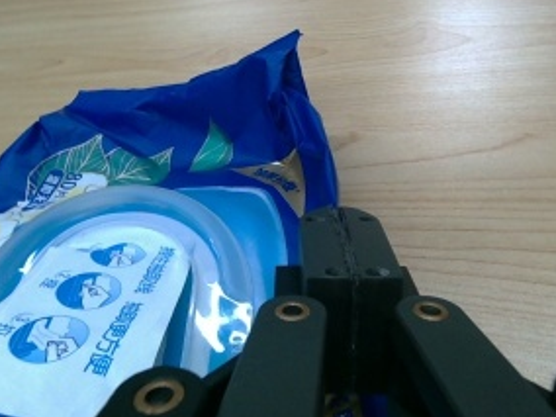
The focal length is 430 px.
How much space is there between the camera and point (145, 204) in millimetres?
133

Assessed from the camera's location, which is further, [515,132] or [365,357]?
[515,132]

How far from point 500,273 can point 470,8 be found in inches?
5.78

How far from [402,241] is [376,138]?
0.051 m

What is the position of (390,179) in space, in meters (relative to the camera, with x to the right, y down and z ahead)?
(0.043, -0.011, 0.161)

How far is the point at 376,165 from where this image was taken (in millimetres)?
167

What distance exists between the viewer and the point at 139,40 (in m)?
0.262

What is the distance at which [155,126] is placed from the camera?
0.166m

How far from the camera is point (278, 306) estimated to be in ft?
0.239

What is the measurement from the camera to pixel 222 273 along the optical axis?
11.1cm

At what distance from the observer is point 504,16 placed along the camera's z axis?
20.1 centimetres

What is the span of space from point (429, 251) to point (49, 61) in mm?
255

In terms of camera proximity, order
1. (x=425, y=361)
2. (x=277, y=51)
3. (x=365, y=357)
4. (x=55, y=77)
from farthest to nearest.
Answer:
(x=55, y=77), (x=277, y=51), (x=365, y=357), (x=425, y=361)

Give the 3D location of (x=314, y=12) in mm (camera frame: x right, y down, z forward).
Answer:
(21, -109, 238)

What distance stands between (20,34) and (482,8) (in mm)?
294

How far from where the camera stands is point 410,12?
0.718 ft

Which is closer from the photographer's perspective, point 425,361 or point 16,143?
point 425,361
